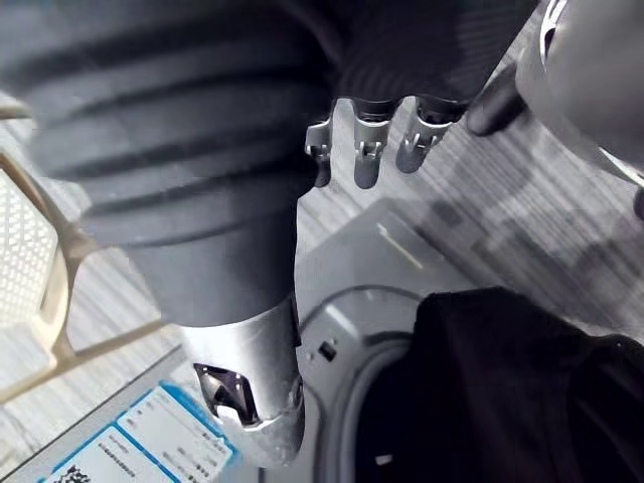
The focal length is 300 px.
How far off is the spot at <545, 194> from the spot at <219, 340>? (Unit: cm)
66.3
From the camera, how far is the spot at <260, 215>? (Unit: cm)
5.8
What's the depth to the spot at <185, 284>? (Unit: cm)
6.1
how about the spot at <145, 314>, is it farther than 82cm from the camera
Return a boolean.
true
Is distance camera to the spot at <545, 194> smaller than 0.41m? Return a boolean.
false
